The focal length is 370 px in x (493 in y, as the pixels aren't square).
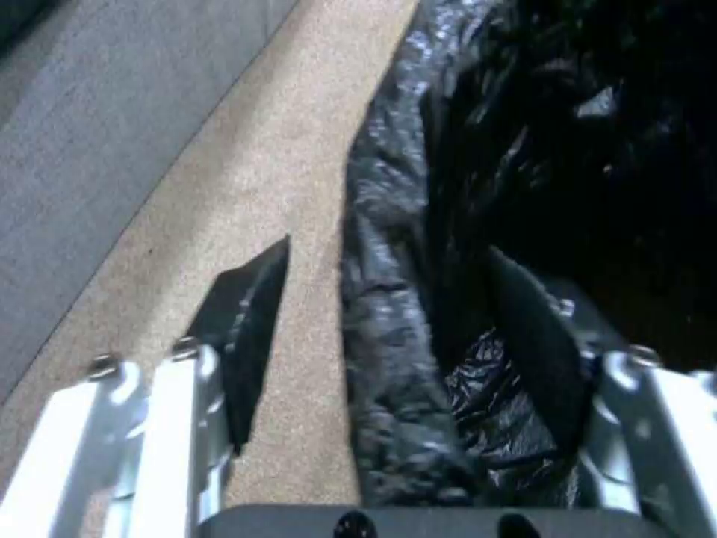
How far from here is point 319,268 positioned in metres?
0.394

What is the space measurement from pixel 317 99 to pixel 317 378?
0.912ft

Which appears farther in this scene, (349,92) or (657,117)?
(349,92)

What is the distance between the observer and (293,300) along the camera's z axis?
0.383 metres

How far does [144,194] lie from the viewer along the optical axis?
42.1 cm

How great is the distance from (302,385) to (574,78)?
0.930ft

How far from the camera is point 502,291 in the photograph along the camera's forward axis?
0.120 metres

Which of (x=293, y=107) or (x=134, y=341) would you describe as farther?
(x=293, y=107)

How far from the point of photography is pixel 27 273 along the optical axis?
32.3 centimetres

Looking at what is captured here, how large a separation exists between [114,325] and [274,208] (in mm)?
191

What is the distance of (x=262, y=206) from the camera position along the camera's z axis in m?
0.426

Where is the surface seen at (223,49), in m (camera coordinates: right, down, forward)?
(-0.162, -0.199, 0.443)

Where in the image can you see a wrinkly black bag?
(523, 149)

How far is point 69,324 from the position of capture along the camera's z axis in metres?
0.376

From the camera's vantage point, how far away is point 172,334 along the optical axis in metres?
0.375

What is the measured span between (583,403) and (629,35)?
0.454 feet

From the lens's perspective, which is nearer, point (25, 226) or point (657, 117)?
point (657, 117)

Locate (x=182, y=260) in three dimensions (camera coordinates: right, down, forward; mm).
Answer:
(-194, -5, 405)
